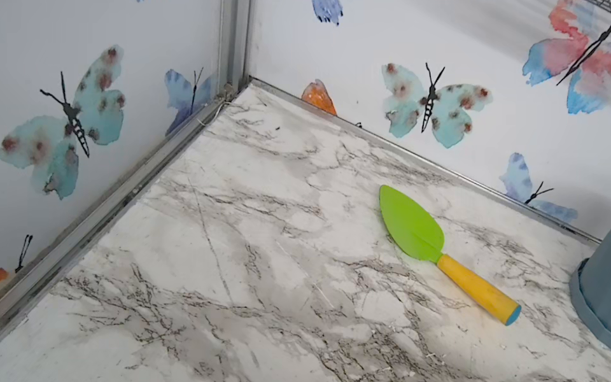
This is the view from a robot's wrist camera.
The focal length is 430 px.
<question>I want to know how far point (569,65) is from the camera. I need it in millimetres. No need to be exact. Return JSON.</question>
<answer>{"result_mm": 510}</answer>
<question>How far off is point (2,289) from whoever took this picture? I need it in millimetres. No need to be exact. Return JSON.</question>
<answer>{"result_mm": 414}</answer>
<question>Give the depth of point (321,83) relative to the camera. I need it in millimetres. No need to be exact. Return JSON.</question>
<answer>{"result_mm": 643}</answer>
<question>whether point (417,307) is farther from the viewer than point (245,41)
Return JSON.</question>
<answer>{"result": false}</answer>
